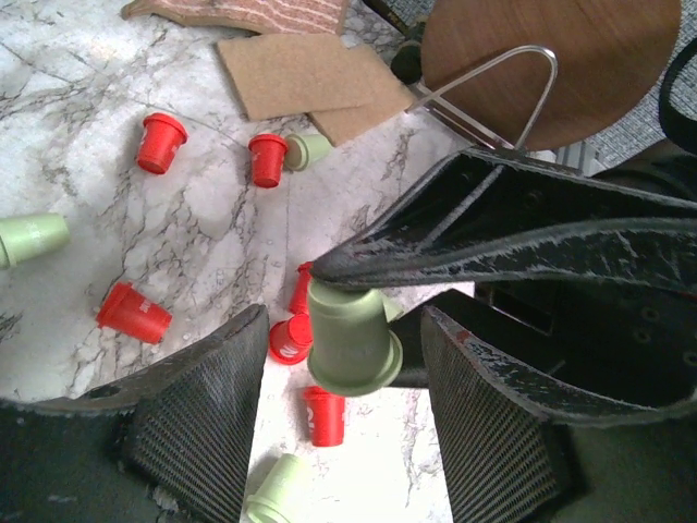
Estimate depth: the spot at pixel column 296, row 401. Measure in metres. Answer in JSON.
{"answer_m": 0.338}
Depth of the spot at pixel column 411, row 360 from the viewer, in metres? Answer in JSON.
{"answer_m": 0.165}
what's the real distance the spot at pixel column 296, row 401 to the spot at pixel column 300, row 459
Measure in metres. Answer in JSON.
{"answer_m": 0.048}
